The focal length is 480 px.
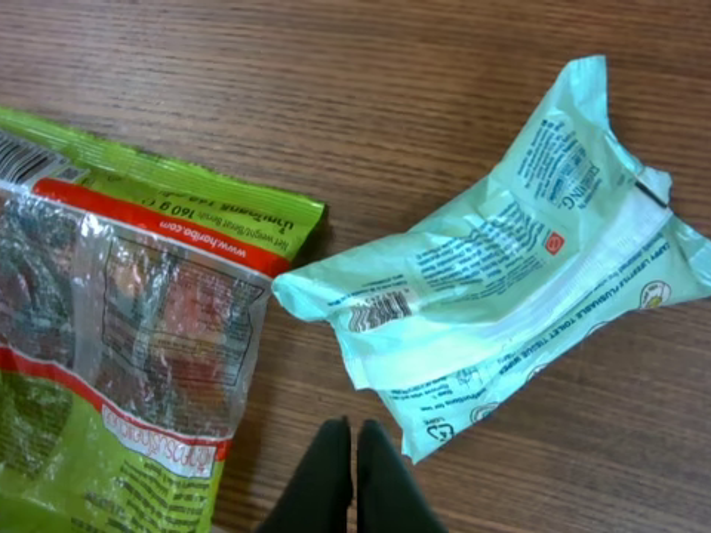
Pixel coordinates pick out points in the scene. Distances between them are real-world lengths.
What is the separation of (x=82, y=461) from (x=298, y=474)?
159mm

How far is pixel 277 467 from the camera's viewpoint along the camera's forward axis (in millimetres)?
193

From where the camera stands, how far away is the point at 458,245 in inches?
5.93

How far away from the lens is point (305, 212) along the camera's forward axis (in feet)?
0.586

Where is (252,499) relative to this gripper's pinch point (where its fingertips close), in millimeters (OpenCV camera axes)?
(-41, 61, 101)

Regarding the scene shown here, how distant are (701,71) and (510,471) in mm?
154

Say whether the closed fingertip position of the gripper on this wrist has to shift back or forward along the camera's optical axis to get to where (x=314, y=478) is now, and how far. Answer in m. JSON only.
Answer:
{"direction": "back", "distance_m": 0.027}

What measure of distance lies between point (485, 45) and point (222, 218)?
0.366ft

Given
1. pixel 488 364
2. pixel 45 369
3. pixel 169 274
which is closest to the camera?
pixel 488 364

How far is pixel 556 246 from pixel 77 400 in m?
0.185

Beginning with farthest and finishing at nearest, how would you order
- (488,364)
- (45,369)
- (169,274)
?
(45,369), (169,274), (488,364)

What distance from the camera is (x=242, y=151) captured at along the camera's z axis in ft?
0.611

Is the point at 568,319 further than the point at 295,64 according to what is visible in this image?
No

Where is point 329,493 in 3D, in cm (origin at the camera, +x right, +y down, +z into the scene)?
(-0.3, 3.0, 6.4)

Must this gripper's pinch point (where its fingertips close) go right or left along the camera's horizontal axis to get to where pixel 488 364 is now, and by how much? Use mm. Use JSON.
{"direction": "right", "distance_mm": 40}

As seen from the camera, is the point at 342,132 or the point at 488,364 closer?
the point at 488,364

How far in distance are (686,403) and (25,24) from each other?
0.971 ft

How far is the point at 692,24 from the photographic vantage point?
0.522 ft

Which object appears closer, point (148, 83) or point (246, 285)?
point (246, 285)

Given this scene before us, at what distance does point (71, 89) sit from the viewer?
0.644ft

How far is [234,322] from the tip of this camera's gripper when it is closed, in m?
0.085

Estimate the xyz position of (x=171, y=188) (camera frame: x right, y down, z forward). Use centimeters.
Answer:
(-7.0, -2.9, 18.0)

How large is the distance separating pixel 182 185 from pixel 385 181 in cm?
7.7

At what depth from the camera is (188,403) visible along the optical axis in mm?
169

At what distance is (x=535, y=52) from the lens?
0.167 meters

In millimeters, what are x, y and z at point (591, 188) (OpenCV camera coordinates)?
(71, -24, 145)

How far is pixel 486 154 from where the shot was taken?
172 mm
